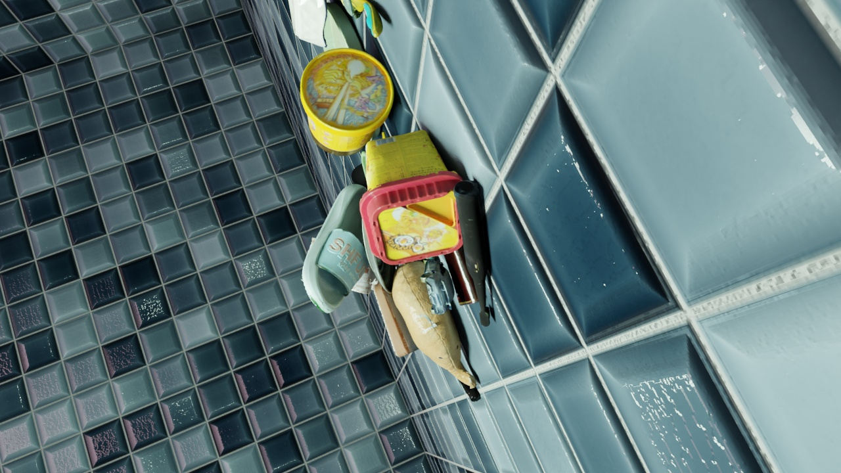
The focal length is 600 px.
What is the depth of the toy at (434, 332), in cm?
96.1
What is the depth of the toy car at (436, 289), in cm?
80.3
